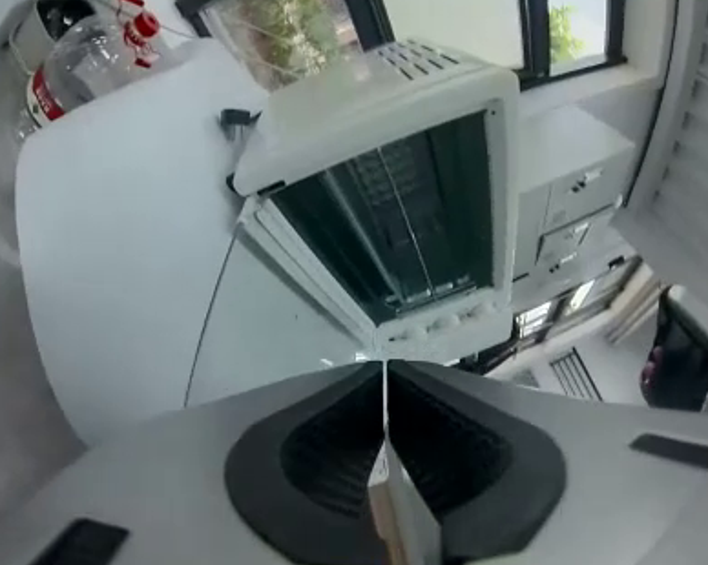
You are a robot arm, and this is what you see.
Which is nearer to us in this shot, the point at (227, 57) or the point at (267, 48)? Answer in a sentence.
The nearer one is the point at (227, 57).
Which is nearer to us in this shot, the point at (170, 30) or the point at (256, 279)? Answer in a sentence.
The nearer one is the point at (256, 279).
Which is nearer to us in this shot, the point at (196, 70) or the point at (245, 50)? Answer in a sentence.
The nearer one is the point at (196, 70).
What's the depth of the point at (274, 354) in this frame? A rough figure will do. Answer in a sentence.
The depth is 25 centimeters.
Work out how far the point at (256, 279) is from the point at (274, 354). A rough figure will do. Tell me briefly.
Approximately 7 centimeters.
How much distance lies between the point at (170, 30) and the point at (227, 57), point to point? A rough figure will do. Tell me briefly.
Roughly 77 centimeters.
